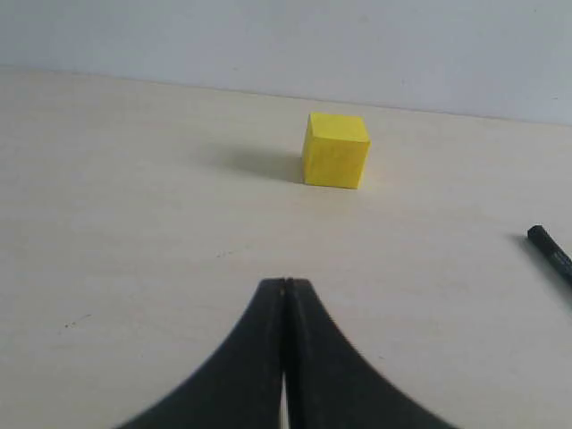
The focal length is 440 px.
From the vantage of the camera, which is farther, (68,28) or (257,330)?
(68,28)

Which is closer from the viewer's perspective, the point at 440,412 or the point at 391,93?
the point at 440,412

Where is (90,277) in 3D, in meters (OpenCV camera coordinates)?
(-0.150, 0.064, 0.343)

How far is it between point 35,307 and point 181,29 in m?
0.41

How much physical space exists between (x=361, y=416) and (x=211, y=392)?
2.2cm

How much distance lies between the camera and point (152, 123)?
54.8cm

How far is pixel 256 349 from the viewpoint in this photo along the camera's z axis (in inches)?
3.18

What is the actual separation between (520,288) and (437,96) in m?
0.34

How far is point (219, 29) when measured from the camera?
1.930ft

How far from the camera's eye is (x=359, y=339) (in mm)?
322

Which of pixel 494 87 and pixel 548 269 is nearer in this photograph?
pixel 548 269

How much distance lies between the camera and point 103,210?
40.7cm

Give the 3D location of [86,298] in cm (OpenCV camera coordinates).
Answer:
(-14.6, 7.6, 32.6)

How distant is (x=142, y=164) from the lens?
47.4cm

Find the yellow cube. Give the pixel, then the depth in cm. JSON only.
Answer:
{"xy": [335, 150], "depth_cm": 44.7}

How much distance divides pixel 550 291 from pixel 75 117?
53.9 cm

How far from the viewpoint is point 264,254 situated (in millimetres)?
383

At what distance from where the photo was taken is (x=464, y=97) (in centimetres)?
64.4
